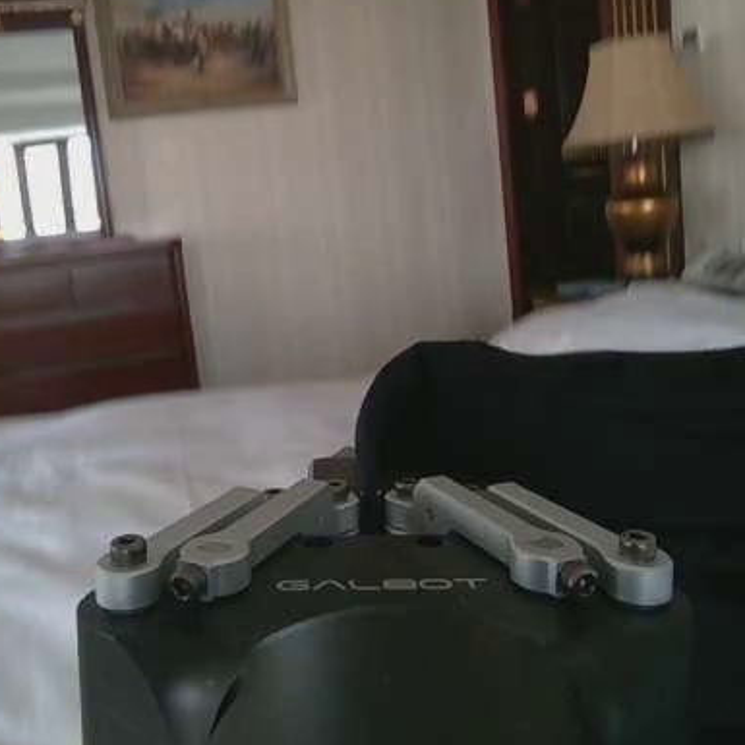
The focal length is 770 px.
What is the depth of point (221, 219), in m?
3.311
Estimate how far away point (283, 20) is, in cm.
330.2
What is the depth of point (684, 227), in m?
2.499
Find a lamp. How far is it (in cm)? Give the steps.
Position in the image: (637, 105)
Edge pixels: (613, 232), (663, 33)
Size in pixels = √((663 − 613)² + (232 − 33)²) = 205 px
Physical size ≈ 60.2 cm
Depth = focal length × physical size ÷ size in pixels = 770 × 60.2 ÷ 205 = 226.1 cm
